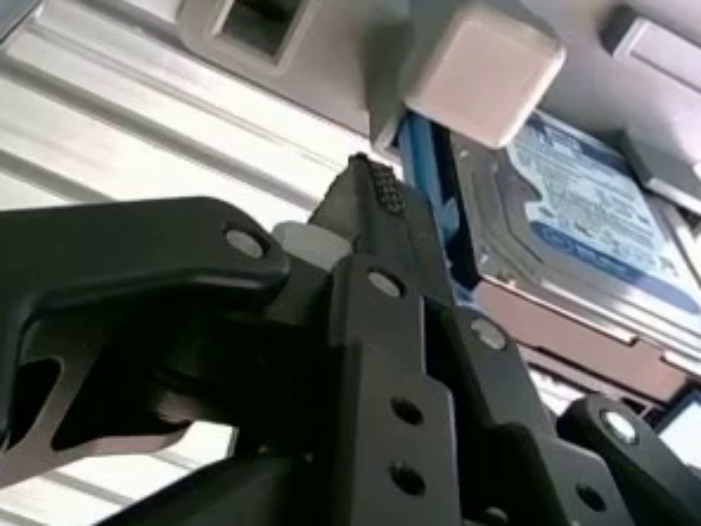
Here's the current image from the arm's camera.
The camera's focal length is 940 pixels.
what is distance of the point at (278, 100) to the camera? The camera's distance to the point at (278, 100) comes out to 367 mm.
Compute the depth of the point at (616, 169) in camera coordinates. The point at (616, 169) sits 342 mm from the camera.
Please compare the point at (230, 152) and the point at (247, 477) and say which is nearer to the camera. Out of the point at (230, 152) and the point at (247, 477), closest to the camera is the point at (247, 477).
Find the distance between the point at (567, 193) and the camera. The point at (567, 193) appears at a camera distance of 297 mm.
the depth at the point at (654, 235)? The camera sees the point at (654, 235) at a depth of 304 mm.
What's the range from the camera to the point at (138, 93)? The point at (138, 93) sits 365 mm from the camera.
